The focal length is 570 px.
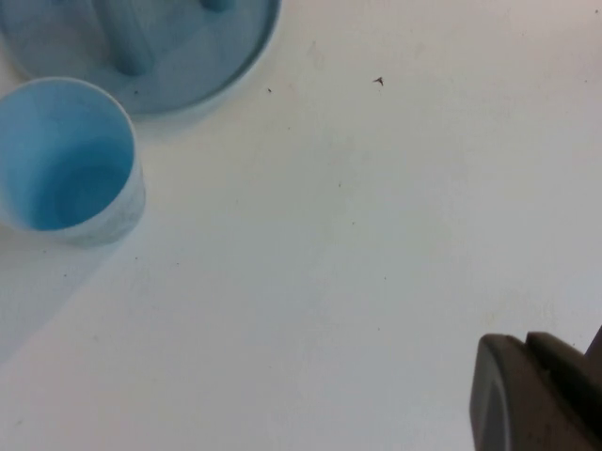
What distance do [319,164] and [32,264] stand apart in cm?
18.6

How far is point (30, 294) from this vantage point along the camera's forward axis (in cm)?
34.0

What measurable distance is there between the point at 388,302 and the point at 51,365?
202 millimetres

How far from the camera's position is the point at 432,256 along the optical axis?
36.0 centimetres

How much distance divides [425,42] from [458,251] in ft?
0.481

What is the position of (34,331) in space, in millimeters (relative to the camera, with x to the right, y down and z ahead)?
(-154, 57, 335)

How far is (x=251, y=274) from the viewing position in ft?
1.149

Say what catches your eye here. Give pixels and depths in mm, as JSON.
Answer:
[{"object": "blue cup", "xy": [67, 160], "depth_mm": 331}]

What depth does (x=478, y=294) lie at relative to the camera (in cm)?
35.6

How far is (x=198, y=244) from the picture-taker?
0.353m

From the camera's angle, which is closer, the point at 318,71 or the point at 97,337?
the point at 97,337

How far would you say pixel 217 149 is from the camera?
36.7 cm

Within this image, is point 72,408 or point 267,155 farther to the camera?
point 267,155

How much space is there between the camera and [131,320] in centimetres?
33.9

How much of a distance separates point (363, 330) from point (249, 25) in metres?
0.215

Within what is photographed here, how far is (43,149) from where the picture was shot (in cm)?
31.4

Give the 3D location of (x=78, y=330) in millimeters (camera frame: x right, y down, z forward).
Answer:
(-128, 57, 336)
